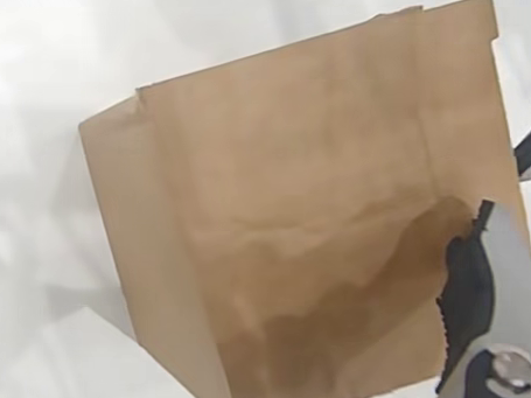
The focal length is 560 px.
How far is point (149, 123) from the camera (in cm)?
12.0
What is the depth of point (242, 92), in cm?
12.1
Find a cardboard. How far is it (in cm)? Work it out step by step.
Position in the image: (284, 202)
Endpoints: (277, 49), (381, 392)
Size in pixels = √((381 - 277)² + (392 - 49)²) = 358 px
Real size ≈ 8.3 cm
Depth = focal length × real size / size in pixels = 560 × 8.3 / 358 = 13.0 cm
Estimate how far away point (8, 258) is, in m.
0.183
